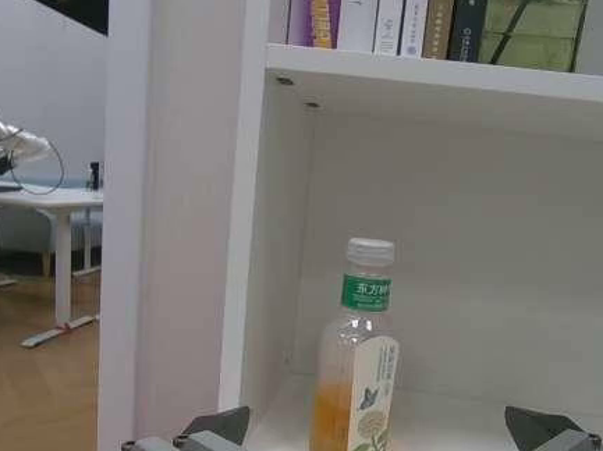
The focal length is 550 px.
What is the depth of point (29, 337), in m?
2.859
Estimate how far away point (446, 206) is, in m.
0.648
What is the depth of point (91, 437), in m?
1.947
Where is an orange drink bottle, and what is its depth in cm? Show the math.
Position in the image: (358, 369)
Edge pixels: (319, 348), (398, 358)
Size in the image = √((398 - 319)² + (358 - 348)²) = 80 px
Physical size ≈ 6.8 cm
Depth = focal length × physical size / size in the image = 550 × 6.8 / 80 = 46.8 cm
